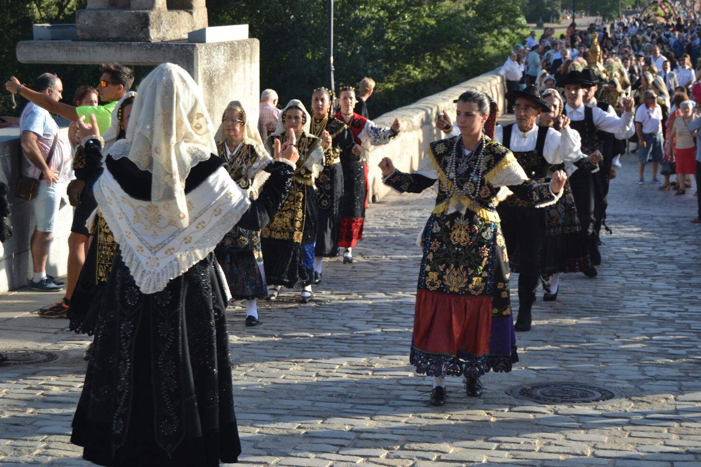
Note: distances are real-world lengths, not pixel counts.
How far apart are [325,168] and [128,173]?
876 centimetres

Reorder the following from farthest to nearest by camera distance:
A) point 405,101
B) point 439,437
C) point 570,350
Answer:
point 405,101 > point 570,350 > point 439,437

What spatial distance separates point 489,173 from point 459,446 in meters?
1.88

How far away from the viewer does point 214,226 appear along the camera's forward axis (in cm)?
759

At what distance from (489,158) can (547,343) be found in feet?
9.47

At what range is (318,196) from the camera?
53.3ft

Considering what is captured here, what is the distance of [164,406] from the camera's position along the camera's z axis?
7493 mm

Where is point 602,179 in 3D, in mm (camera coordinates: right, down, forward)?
(2559, -547, 17681)

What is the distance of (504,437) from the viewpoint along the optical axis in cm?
953

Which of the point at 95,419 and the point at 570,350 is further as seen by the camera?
the point at 570,350

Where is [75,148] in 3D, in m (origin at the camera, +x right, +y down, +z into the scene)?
(-1.87, -0.58, 11.82)

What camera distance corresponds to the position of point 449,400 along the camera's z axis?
420 inches

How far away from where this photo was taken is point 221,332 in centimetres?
773

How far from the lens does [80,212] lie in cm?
1259

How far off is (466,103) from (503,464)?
97.4 inches

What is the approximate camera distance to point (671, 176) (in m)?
29.8

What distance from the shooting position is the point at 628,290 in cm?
1589

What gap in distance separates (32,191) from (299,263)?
2367 mm

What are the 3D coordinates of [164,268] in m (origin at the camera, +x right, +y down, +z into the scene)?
(-0.80, 0.15, 7.43)

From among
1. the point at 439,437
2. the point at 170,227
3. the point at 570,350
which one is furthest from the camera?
the point at 570,350

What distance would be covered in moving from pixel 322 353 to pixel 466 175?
2.48m

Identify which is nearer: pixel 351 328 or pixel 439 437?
pixel 439 437
